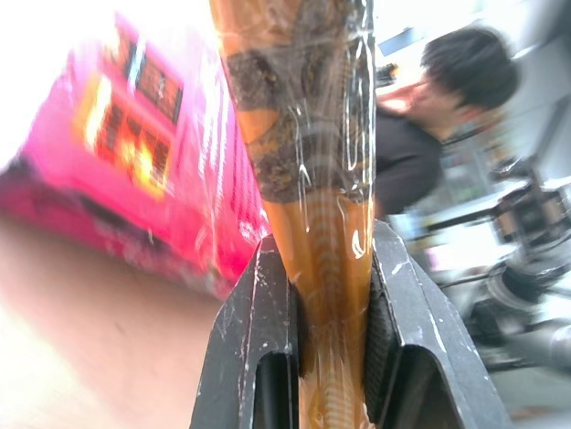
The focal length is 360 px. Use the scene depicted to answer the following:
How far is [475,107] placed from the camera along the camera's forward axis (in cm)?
89.5

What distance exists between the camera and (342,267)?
61 mm

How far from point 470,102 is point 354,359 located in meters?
0.98

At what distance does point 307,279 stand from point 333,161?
21 mm

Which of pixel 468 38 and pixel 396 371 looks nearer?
pixel 396 371

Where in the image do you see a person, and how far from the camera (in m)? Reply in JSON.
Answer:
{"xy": [441, 114], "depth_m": 0.910}

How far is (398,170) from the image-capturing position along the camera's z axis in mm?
909

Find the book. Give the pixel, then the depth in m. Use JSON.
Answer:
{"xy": [309, 132], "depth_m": 0.055}

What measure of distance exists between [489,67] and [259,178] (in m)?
1.01

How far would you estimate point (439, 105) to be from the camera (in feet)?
2.96

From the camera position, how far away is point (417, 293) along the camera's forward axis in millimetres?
63

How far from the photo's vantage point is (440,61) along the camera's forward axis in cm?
88.0

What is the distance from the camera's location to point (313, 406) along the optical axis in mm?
75

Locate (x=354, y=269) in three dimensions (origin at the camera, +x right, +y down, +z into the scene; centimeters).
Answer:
(1.2, 0.9, 6.2)

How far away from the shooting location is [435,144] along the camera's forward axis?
92.5 centimetres

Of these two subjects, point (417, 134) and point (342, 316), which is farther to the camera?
point (417, 134)

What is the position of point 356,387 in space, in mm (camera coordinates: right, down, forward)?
(15, 35, 73)

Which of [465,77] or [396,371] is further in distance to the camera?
[465,77]

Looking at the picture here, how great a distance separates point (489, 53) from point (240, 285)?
101.8 centimetres
